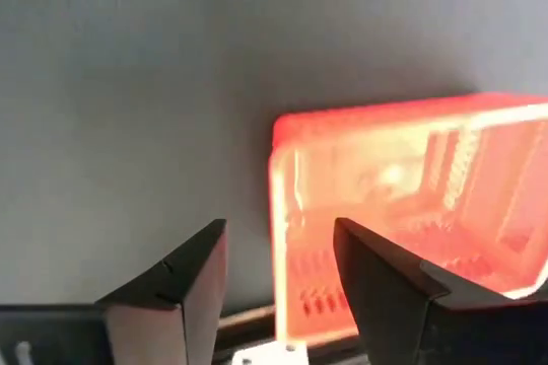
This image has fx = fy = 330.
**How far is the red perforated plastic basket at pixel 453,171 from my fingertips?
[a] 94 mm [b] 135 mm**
[b] 135 mm

